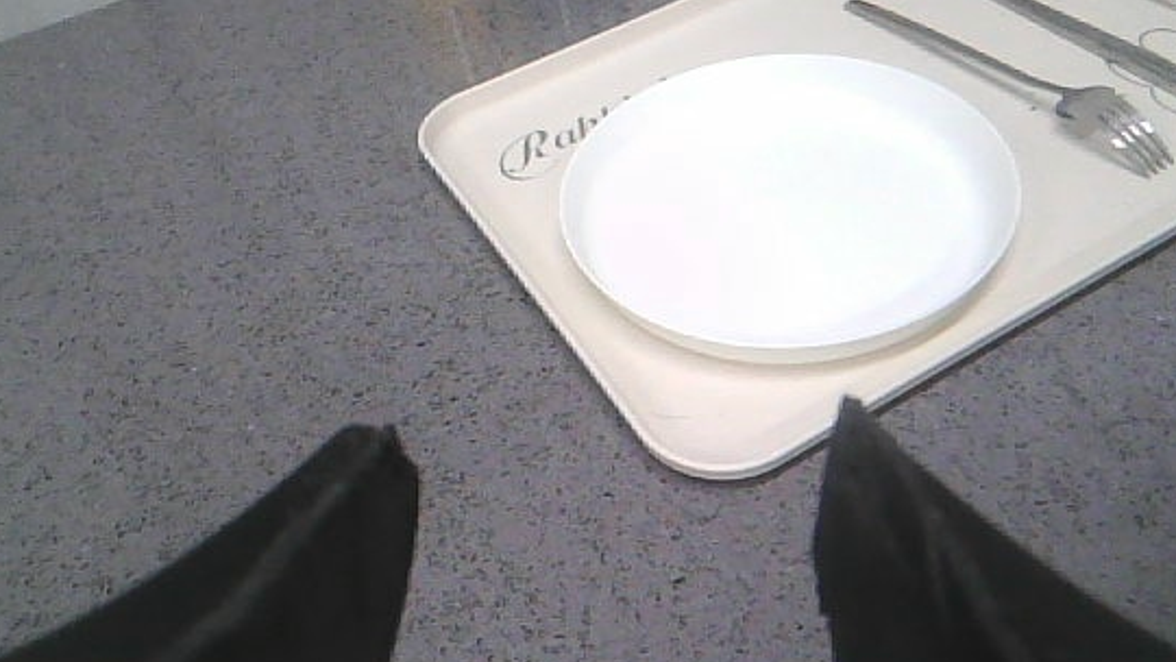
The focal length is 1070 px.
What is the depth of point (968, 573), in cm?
8.5
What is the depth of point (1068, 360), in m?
0.372
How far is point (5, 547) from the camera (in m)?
0.374
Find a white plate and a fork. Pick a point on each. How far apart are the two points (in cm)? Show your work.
White plate: pixel (776, 210), depth ~ 44.4 cm
Fork: pixel (1100, 107), depth ~ 45.9 cm
Offset in the image plane ~ 14.7 cm
Depth offset = 45.9 - 44.4 = 1.5 cm
Total distance = sqrt(offset in the image plane**2 + depth offset**2) = sqrt(14.7**2 + 1.5**2) = 14.8 cm
